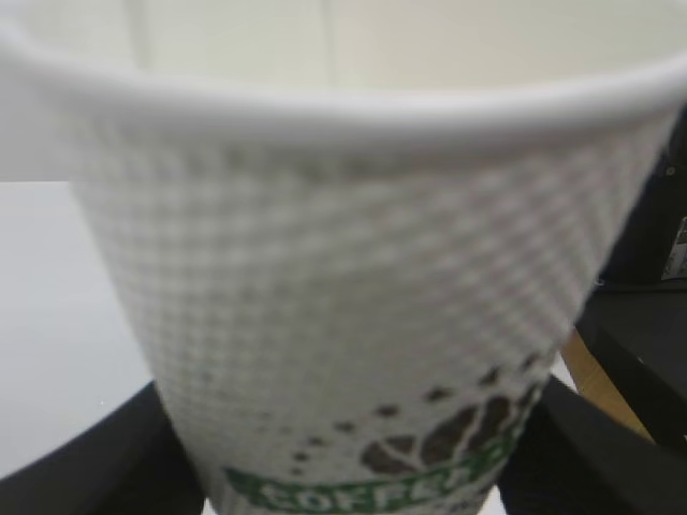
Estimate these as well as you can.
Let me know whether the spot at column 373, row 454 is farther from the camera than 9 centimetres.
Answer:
no
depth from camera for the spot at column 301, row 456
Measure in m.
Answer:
It's 0.068 metres away.
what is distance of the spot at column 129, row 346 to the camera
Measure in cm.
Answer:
About 36.3 centimetres from the camera.
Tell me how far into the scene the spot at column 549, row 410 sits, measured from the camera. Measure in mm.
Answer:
Somewhere near 86 millimetres.
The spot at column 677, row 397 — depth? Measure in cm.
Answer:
It's 31.4 centimetres away.
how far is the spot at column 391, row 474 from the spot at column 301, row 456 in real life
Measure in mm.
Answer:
I'd say 12 millimetres.
